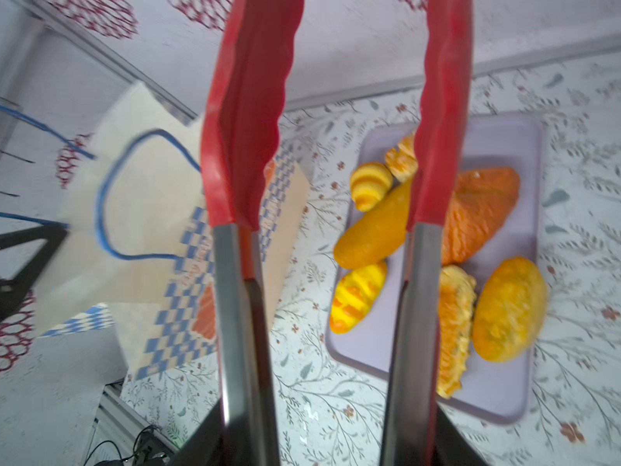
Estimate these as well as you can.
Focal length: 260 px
**Of pixel (372, 260) and pixel (294, 298), which one is farther from the camera?
A: pixel (372, 260)
B: pixel (294, 298)**
B

**Is pixel (350, 99) set back farther from the camera than pixel (538, 263)?
A: Yes
B: No**
A

**Which is nearer to us in this shot, pixel (323, 236) or pixel (123, 391)?
A: pixel (323, 236)
B: pixel (123, 391)**
A

